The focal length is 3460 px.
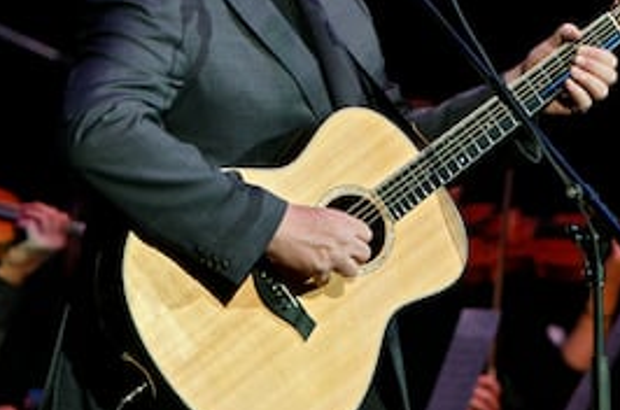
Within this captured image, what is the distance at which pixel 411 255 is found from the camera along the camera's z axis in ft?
22.1

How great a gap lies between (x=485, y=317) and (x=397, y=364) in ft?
11.8

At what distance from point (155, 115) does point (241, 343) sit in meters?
0.44

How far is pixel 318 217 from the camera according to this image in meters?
6.30

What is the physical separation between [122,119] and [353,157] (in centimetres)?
73

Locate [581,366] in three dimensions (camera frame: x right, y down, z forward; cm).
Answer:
(93, 55, 1181)

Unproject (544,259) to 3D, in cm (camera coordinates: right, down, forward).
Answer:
(82, 19, 1216)

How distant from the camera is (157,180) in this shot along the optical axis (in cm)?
604

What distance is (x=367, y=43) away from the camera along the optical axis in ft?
23.9

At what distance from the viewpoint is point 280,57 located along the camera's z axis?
6.68m

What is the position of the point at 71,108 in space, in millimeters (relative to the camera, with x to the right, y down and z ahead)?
(-435, -176, 6290)

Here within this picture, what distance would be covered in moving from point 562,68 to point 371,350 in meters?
0.77

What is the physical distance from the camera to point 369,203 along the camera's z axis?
21.9ft

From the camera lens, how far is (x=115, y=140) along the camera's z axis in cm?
608

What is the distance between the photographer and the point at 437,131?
23.6 feet

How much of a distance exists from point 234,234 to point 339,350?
0.47 metres

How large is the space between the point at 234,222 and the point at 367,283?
0.59 m

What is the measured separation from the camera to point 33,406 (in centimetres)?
1140
